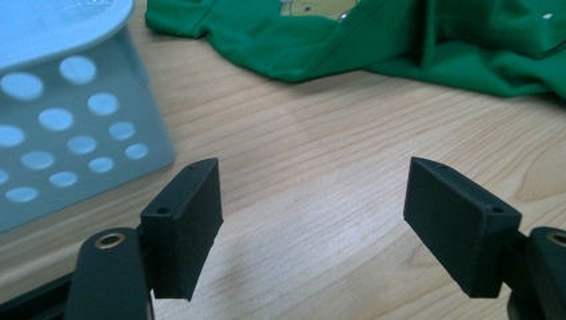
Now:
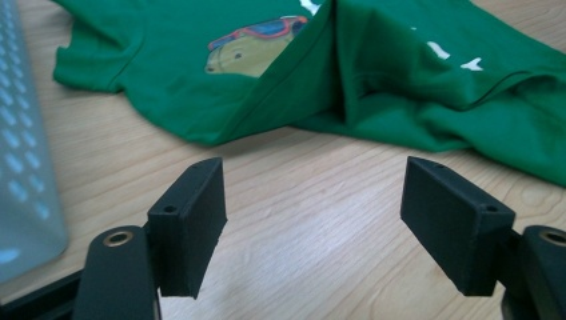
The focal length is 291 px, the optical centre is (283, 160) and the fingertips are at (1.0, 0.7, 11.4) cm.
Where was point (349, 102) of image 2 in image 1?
[427, 43]
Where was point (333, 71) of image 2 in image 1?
[416, 11]
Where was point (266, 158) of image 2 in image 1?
[343, 96]
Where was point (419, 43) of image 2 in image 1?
out of view
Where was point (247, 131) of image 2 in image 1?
[328, 69]
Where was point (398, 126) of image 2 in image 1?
[472, 70]
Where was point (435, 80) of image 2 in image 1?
[514, 24]
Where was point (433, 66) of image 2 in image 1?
[514, 8]
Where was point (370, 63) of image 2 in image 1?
[451, 4]
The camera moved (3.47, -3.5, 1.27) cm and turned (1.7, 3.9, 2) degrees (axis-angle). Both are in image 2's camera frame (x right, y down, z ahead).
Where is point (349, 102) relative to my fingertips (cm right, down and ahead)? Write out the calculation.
Same point in image 1: (427, 43)
Lens distortion: small
Corrected for the turn = (427, 43) rotated by (-1.7, -3.9, -2) degrees = (398, 52)
Disparity in y = 52 - 102 = -50 px
Pixels from centre = 52 - 160 = -108 px
Depth = (focal length × move down - pixels from centre × move ahead) / disparity = (291 × (-3.5) - (-108) × 1.27) / (-50) = (-1018.5 - (-137.16)) / (-50) = -881.34 / (-50) = 17.6 cm
Right of the camera = (x - centre x) × depth / focal length = (349 - 283) × 17.6 / 291 = 4.0 cm
Down from the camera = (y - centre y) × depth / focal length = (102 - 160) × 17.6 / 291 = -3.5 cm
From the fingertips = (right, down, depth) - fingertips = (4.0, -3.5, 17.6) - (1.0, 0.7, 11.4) = (3.0, -4.2, 6.2) cm
Would closing now pinch that exact spot? no
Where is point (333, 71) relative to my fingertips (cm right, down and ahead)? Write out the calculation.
Same point in image 1: (416, 11)
Lens distortion: small
Corrected for the turn = (416, 11) rotated by (-1.7, -3.9, -2) degrees = (386, 22)
Disparity in x = 386 - 333 = 53 px
Pixels from centre = 386 - 283 = 103 px
Depth = (focal length × move right - pixels from centre × move ahead) / disparity = (291 × 3.47 - 103 × 1.27) / 53 = (1009.77 - 130.81) / 53 = 878.96 / 53 = 16.6 cm
Right of the camera = (x - centre x) × depth / focal length = (333 - 283) × 16.6 / 291 = 2.9 cm
Down from the camera = (y - centre y) × depth / focal length = (71 - 160) × 16.6 / 291 = -5.1 cm
From the fingertips = (right, down, depth) - fingertips = (2.9, -5.1, 16.6) - (1.0, 0.7, 11.4) = (1.9, -5.8, 5.2) cm
Would closing now pinch that exact spot? no
